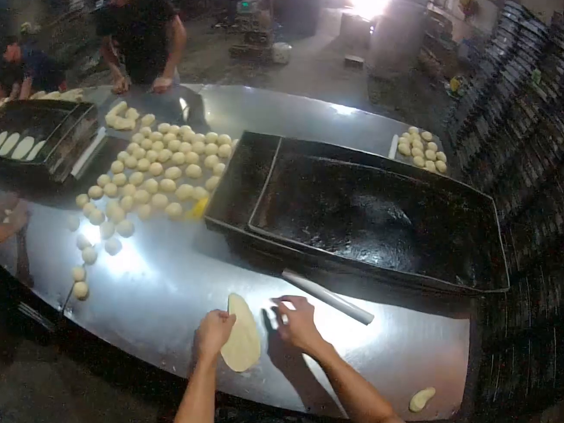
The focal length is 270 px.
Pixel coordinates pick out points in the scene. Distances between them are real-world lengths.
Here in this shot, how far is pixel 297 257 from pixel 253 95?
35.49 inches

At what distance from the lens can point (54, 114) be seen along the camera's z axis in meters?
0.798

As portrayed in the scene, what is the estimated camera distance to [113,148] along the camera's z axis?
98.1 centimetres

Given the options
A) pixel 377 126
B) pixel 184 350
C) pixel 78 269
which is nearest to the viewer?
pixel 184 350

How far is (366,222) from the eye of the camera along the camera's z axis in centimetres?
71.8

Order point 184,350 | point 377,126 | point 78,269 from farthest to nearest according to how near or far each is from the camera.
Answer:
point 377,126 > point 78,269 > point 184,350

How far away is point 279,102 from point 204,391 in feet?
3.862

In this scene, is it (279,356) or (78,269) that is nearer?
(279,356)

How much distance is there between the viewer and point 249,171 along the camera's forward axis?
28.52 inches

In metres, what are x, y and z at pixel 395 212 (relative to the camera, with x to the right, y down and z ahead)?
(0.339, 0.002, 0.745)

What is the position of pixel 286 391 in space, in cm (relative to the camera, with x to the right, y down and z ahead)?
(2.6, 41.7, 51.8)

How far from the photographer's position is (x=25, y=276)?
582mm

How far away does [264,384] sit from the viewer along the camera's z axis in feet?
1.726

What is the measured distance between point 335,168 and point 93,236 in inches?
31.90

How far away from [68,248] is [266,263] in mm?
638

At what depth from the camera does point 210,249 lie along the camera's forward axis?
70.2 centimetres

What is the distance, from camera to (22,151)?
713mm

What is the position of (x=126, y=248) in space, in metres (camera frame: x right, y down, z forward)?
(-0.455, 0.110, 0.682)

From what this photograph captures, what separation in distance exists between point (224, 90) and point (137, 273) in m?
0.991

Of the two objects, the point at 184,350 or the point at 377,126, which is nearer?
the point at 184,350

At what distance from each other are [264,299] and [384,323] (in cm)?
33.6

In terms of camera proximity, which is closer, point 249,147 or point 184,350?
point 184,350

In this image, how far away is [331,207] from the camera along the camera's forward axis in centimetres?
73.7
